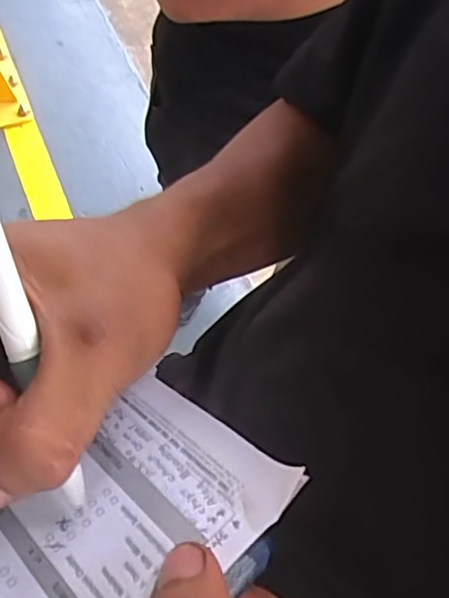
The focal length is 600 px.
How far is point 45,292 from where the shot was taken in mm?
187

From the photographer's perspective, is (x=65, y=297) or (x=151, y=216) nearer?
(x=65, y=297)

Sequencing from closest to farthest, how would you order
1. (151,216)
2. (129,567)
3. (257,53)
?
(129,567), (151,216), (257,53)

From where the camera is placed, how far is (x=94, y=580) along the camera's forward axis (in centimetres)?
19.3

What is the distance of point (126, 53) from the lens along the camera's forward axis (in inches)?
78.28

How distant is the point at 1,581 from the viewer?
0.621 ft

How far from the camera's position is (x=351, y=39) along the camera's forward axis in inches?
11.89

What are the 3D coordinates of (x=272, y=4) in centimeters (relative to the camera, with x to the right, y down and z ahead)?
(5.5, -32.6, 61.8)

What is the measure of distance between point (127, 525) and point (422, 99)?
0.651 feet

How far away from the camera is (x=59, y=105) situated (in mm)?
1811

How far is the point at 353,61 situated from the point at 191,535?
234mm

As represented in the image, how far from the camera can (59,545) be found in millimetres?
200

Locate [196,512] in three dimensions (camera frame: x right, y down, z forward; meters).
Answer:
(-0.010, 0.068, 0.212)

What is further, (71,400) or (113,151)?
(113,151)

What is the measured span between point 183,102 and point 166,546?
79.0 cm

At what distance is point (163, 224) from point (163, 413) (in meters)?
0.074

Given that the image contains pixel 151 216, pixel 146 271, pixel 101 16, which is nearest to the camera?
pixel 146 271

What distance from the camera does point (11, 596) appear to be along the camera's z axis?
0.187 meters

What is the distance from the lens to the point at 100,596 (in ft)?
0.621

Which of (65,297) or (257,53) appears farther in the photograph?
(257,53)

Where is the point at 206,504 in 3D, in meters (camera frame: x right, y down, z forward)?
(-0.007, 0.066, 0.214)

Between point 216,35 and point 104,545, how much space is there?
28.86 inches

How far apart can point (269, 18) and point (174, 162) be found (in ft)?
1.192
